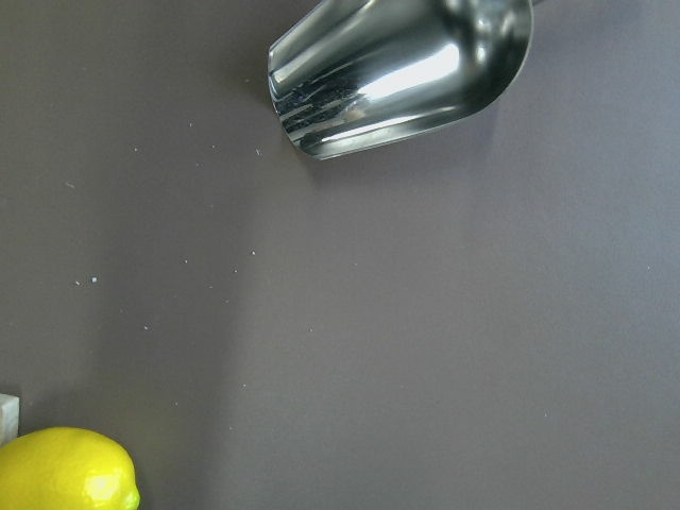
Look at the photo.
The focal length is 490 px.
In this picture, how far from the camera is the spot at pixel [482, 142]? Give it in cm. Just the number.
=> 30.6
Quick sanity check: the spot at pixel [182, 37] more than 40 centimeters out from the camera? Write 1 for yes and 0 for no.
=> 0
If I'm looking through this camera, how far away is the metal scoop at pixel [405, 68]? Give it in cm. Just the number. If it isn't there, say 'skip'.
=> 27.4
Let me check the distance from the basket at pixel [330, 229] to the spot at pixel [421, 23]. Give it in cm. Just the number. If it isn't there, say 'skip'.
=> skip
